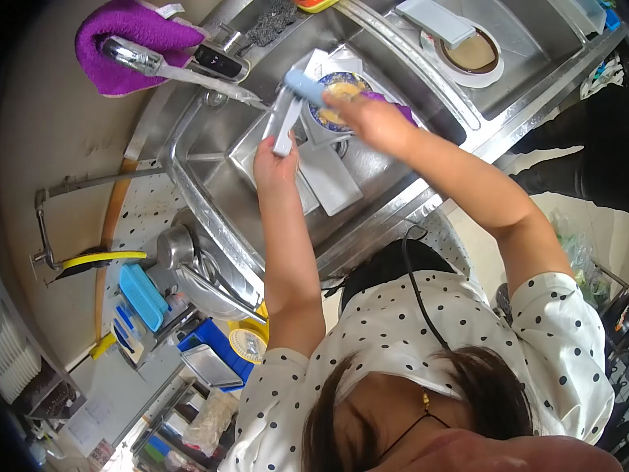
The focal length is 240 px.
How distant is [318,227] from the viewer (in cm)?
68.8

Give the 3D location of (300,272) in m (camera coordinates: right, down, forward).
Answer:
(-0.021, 0.054, 0.356)

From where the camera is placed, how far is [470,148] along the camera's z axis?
355mm

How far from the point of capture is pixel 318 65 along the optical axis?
1.740ft

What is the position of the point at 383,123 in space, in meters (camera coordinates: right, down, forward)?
(0.093, -0.157, 0.302)

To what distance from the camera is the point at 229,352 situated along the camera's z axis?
1.31 metres

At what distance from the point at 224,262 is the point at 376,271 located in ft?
1.64

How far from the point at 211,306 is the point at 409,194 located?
0.81 m

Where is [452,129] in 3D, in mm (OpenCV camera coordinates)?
(318, -255, 462)

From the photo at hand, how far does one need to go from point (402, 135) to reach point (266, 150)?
0.696 feet

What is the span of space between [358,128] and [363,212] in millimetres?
343

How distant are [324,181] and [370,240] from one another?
24.0 centimetres

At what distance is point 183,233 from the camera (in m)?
0.72

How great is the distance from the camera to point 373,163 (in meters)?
0.61

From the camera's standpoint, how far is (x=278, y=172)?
364 millimetres

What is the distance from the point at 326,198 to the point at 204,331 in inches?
47.74

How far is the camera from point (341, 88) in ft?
1.64

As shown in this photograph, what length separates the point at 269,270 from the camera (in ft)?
1.19
